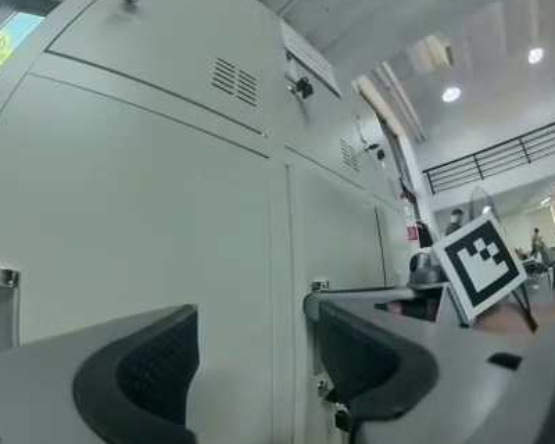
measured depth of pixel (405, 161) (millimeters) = 5330
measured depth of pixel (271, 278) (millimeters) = 213
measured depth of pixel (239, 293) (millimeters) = 183
